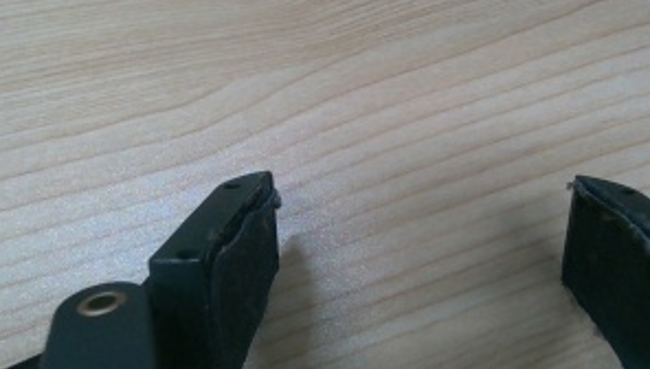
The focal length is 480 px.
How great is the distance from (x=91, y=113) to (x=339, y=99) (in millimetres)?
67

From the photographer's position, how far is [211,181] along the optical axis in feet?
0.403

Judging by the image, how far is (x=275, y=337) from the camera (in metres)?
0.103

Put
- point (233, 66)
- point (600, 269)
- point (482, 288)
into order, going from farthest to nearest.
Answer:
point (233, 66) > point (482, 288) > point (600, 269)

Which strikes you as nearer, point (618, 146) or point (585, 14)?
point (618, 146)

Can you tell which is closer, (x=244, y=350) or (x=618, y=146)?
(x=244, y=350)

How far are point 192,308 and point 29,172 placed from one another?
84 mm

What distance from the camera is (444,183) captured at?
0.385 ft

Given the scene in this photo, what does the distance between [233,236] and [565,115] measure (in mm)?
97

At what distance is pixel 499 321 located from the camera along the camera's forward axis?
0.100 m

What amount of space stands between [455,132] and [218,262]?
77 mm

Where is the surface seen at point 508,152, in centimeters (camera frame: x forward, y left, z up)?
(12.0, -4.8, 0.8)

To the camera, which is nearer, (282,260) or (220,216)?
(220,216)

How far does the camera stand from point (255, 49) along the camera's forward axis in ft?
0.471

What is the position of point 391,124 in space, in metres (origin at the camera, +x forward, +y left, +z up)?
(0.127, -0.018, 0.016)

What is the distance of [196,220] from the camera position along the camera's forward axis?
0.078 meters

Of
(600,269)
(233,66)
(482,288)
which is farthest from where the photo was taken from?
(233,66)

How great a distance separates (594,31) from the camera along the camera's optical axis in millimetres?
138

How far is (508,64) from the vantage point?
0.134 meters

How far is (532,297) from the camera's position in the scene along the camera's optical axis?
0.102 meters

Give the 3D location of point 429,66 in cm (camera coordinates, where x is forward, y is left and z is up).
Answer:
(13.6, -3.0, 3.4)

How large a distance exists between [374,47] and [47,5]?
104 millimetres

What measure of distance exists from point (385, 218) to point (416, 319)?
25mm
